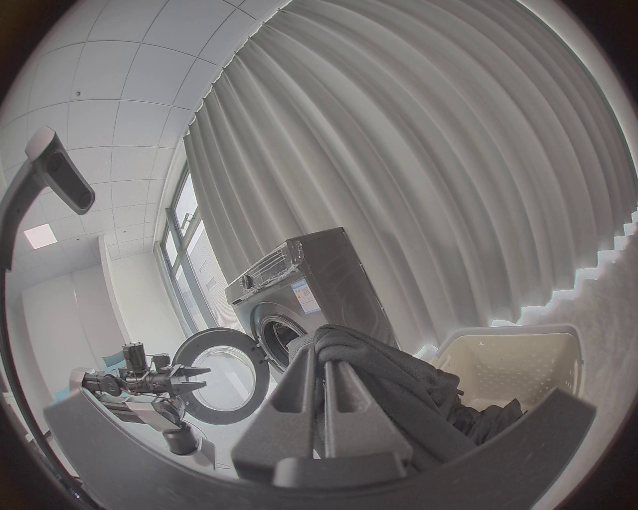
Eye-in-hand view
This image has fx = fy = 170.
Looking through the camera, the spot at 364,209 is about eighty-five centimetres away.
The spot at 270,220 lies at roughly one hundred fifteen centimetres from the camera.
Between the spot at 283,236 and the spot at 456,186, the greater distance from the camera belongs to the spot at 283,236.
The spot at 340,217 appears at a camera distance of eighty-five centimetres.
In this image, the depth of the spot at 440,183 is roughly sixty-one centimetres.
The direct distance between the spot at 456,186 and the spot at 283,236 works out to ninety-eight centimetres.
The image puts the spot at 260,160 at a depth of one hundred eleven centimetres.
